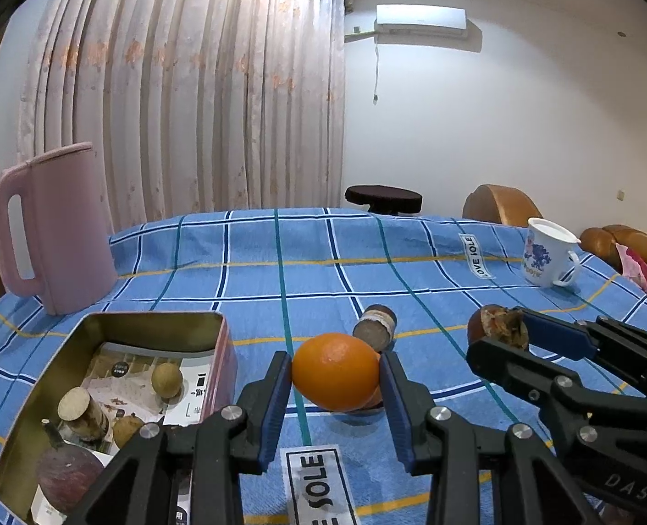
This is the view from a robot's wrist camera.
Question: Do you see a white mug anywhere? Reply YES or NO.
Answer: YES

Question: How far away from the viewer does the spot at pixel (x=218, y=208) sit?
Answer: 1.354 metres

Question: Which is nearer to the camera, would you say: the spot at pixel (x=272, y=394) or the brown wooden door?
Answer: not in the image

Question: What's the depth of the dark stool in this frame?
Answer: 2.011 metres

